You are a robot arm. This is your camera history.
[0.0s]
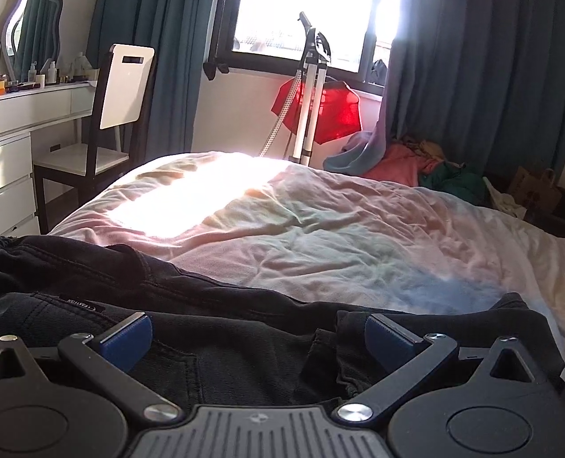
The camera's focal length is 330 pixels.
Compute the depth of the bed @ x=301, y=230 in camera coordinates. Approximately 55.0cm
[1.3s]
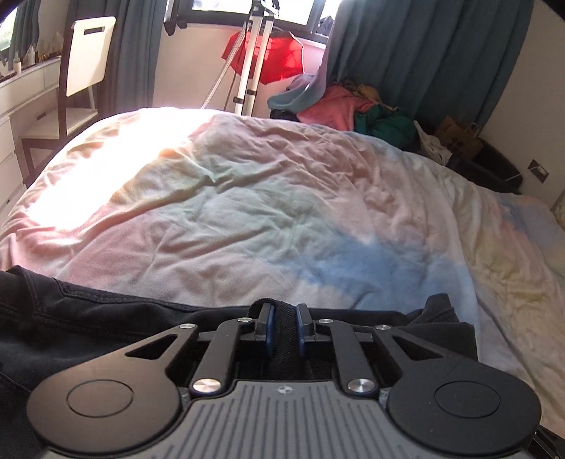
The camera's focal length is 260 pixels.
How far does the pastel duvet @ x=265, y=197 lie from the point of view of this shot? Approximately 41.6cm
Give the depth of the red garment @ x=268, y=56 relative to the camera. Approximately 103.7cm
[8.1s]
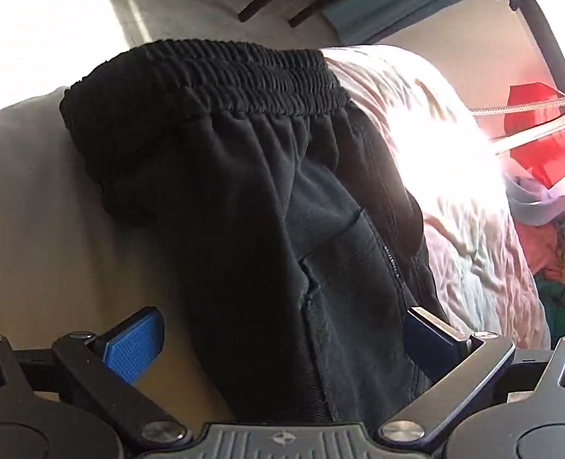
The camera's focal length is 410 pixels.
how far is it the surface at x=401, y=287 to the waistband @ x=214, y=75 Approximately 23.5cm
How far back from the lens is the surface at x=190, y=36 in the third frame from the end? Approximately 155.5cm
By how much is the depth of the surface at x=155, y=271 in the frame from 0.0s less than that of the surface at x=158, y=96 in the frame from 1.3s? 107.1cm
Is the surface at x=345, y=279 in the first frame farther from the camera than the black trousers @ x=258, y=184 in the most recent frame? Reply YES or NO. YES
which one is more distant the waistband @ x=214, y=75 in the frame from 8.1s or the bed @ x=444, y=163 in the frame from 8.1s The bed
